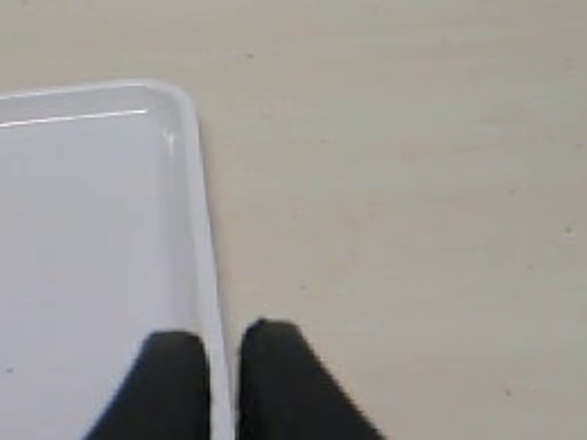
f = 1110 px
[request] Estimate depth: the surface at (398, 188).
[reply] 45.5 cm
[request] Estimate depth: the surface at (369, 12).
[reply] 57.4 cm
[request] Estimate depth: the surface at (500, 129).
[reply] 48.5 cm
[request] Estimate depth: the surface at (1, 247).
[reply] 43.4 cm
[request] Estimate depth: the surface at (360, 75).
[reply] 52.5 cm
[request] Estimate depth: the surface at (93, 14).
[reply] 58.7 cm
